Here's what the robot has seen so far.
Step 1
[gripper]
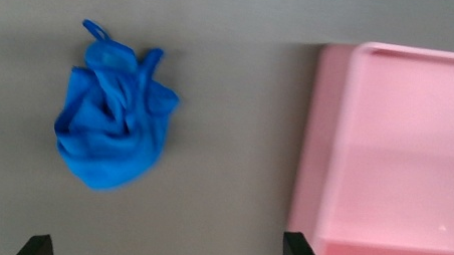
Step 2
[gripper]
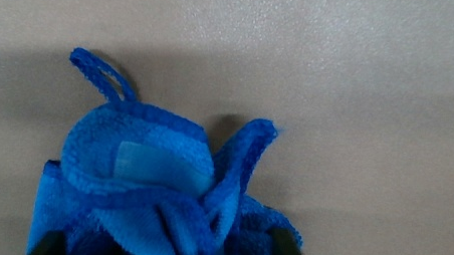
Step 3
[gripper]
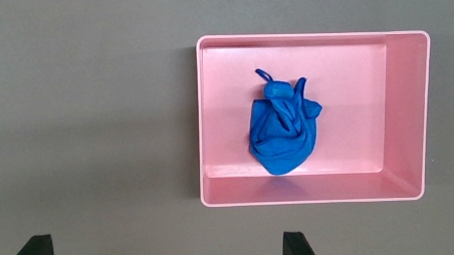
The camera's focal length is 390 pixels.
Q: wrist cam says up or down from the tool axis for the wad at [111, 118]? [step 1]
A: up
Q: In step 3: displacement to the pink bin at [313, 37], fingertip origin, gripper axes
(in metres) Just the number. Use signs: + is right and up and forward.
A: [+0.184, +0.101, +0.397]
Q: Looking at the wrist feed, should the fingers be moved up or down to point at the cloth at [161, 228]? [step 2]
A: up
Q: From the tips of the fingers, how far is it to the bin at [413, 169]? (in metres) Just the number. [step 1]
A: 0.354
